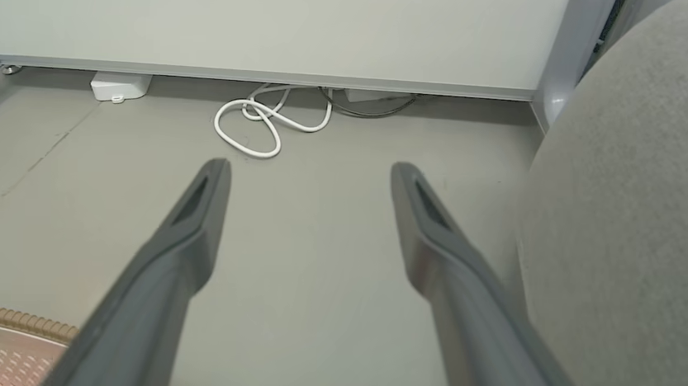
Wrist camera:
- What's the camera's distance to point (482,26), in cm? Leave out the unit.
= 52.5
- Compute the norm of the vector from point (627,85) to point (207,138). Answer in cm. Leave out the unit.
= 54.8
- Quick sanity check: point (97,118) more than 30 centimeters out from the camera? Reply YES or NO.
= YES.
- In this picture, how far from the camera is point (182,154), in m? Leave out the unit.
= 0.599
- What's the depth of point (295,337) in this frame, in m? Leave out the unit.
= 0.425
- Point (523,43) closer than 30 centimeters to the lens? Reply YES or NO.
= NO.
